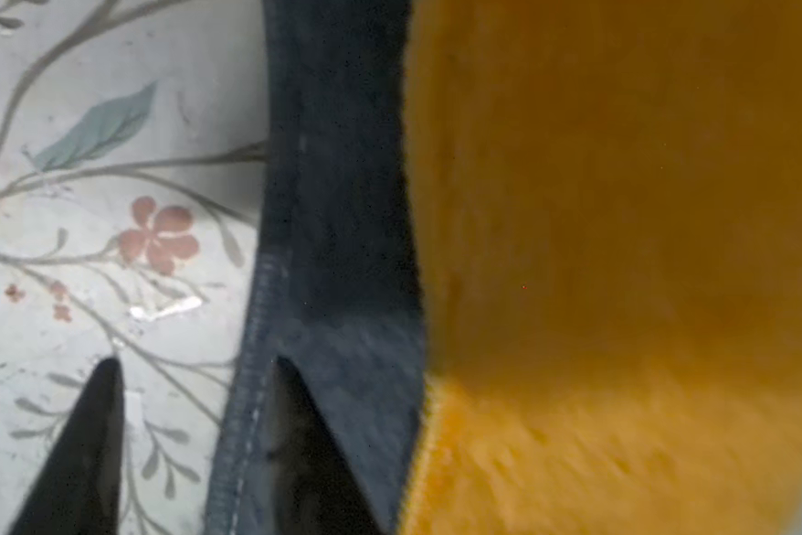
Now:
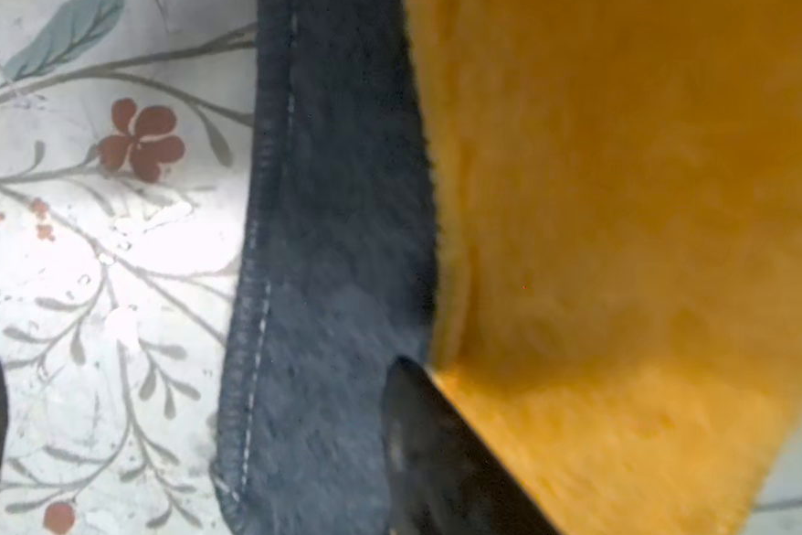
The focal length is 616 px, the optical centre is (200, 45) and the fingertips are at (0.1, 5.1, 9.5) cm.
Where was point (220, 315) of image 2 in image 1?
[220, 404]
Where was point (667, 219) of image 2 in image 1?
[641, 363]
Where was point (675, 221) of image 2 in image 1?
[649, 365]
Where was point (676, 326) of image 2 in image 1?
[648, 466]
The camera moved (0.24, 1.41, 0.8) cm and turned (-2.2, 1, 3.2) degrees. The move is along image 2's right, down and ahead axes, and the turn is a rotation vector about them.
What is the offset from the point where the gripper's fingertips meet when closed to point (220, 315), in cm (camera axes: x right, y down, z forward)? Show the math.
Same point in image 1: (220, 404)
Lens distortion: small, but non-square pixels can throw off triangulation
Depth by eye ≈ 12.0 cm
Right of the camera ≈ 0.4 cm
Down from the camera ≈ 4.9 cm
From the fingertips = (right, down, depth) - fingertips = (0.4, 4.9, 12.0) - (0.1, 5.1, 9.5) = (0.3, -0.2, 2.5) cm
Would closing now pinch that exact spot? no
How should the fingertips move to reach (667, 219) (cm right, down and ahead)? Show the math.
Same point in image 1: (641, 363)
Lens distortion: small, but non-square pixels can throw off triangulation
Depth by eye ≈ 9.2 cm
Right of the camera ≈ 7.0 cm
Down from the camera ≈ 2.4 cm
From the fingertips = (right, down, depth) - fingertips = (7.0, 2.4, 9.2) - (0.1, 5.1, 9.5) = (6.9, -2.7, -0.3) cm
Would closing now pinch that exact spot? no
